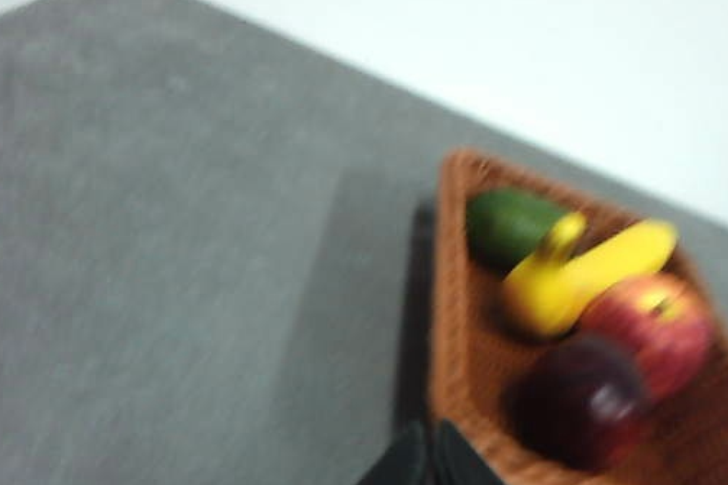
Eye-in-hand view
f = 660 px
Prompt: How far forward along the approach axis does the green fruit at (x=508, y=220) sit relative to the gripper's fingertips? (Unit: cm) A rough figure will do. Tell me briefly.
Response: Approx. 32 cm.

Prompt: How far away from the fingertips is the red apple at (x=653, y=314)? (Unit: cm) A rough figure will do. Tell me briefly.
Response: 27 cm from the fingertips.

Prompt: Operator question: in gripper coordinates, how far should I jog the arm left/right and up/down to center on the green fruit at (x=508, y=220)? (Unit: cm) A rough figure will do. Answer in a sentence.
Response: It's 5 cm right and 4 cm down in the gripper's frame.

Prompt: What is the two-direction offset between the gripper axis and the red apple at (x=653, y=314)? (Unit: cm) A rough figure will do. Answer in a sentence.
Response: The alignment correction needed for the red apple at (x=653, y=314) in gripper coordinates is 12 cm right and 7 cm down.

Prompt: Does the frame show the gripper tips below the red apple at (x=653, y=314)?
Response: Yes.

